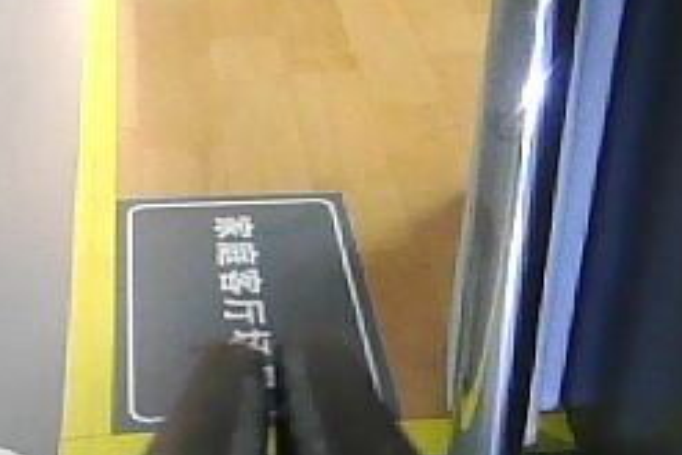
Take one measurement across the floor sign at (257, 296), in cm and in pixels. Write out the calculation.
True span ≈ 30.1 cm
Opposite edges: (121, 319), (366, 279)
Span in pixels = √((366 − 121)² + (319 − 279)²) = 248 px
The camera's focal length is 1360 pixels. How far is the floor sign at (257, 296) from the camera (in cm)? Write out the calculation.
Depth = focal length × true span / span in pixels = 1360 × 30.1 / 248 = 165.1 cm
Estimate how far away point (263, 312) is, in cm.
159.5
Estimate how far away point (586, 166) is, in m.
1.26
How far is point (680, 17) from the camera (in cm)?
108.2
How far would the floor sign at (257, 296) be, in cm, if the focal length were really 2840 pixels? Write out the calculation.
Depth = focal length × true span / span in pixels = 2840 × 30.1 / 248 = 344.7 cm
